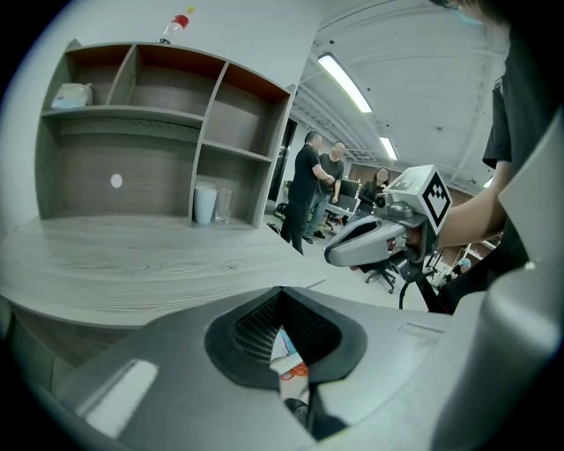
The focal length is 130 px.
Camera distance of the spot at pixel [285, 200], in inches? Somewhere near 145.9 inches.
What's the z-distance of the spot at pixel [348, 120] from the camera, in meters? It's 2.603 meters away.
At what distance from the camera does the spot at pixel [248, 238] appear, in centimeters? Estimated at 44.7 centimeters.
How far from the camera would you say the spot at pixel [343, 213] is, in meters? I'd say 2.301 meters.
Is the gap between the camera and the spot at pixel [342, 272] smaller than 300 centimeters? yes
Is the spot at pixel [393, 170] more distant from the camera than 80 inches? yes
